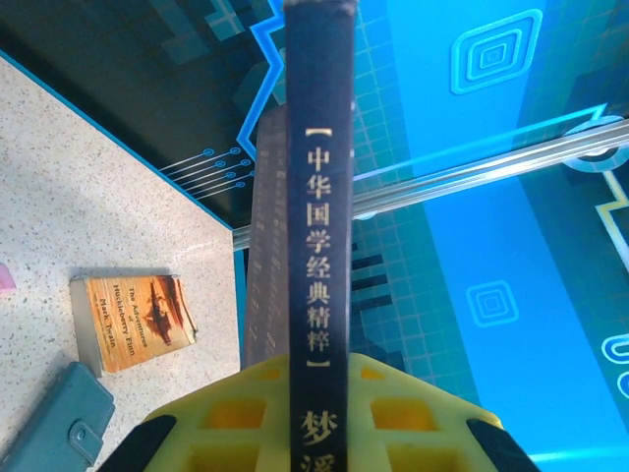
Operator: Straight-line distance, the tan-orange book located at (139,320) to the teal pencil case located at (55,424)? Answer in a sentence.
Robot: The straight-line distance between the tan-orange book located at (139,320) and the teal pencil case located at (55,424) is 5.6 inches.
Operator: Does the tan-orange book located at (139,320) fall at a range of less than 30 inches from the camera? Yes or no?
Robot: yes
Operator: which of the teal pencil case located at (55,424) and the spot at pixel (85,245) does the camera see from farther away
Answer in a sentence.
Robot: Comparing the teal pencil case located at (55,424) with the spot at pixel (85,245), the object at greater depth is the spot at pixel (85,245).
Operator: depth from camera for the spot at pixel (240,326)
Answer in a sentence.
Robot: The picture puts the spot at pixel (240,326) at a depth of 30.1 inches.
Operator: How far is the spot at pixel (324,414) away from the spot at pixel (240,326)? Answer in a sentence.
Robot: The straight-line distance between the spot at pixel (324,414) and the spot at pixel (240,326) is 29.2 inches.
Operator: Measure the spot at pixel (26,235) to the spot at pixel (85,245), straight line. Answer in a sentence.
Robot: Measured in 3D, the distance from the spot at pixel (26,235) to the spot at pixel (85,245) is 2.8 inches.
